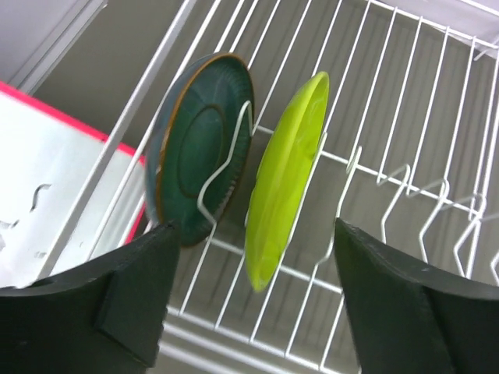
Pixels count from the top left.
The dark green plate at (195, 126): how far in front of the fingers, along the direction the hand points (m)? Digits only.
0.079
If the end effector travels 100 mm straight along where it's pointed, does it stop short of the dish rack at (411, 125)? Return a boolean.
True
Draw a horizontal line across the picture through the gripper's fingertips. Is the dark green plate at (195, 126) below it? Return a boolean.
False
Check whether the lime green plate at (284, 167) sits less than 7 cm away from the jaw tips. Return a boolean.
True
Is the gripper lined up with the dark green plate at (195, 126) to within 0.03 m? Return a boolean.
False
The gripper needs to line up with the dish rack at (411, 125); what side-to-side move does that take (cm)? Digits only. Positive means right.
16.3
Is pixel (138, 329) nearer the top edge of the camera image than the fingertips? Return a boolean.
False
